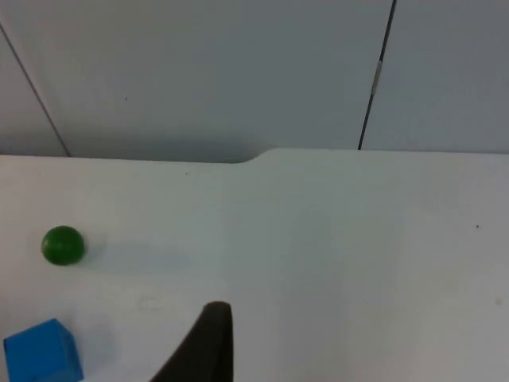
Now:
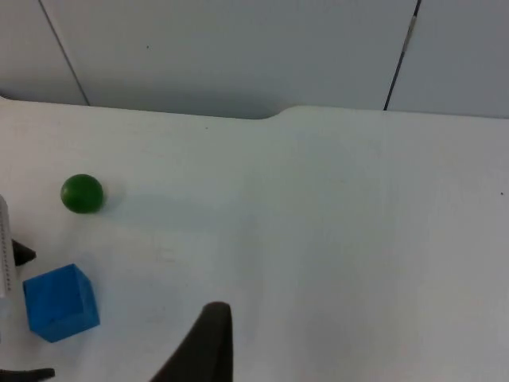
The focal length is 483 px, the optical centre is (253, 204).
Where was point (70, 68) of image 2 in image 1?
[49, 121]
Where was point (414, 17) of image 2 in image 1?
[380, 61]
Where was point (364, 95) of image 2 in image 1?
[338, 135]
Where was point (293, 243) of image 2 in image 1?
[276, 284]
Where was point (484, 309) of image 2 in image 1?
[468, 342]
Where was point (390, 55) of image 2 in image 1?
[360, 97]
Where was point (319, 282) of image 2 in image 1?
[304, 324]
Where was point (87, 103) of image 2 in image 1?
[68, 153]
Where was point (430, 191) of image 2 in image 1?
[408, 226]
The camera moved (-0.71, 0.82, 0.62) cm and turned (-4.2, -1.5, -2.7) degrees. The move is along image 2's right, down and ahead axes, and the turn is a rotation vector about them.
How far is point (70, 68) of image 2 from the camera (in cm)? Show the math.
Match in image 1: (49, 121)
Lens distortion: small
Corrected for the turn = (49, 121) rotated by (4.2, 1.5, 2.7) degrees = (66, 76)
Parallax in y = 76 − 68 = 8 px, too small to triangulate
Depth by eye ≈ 62.0 cm
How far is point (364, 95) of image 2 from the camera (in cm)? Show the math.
Match in image 1: (338, 135)
Lens distortion: small
Corrected for the turn = (338, 135) rotated by (4.2, 1.5, 2.7) degrees = (356, 102)
Parallax in x = 356 − 364 = -8 px, too small to triangulate
Depth by eye ≈ 59.9 cm
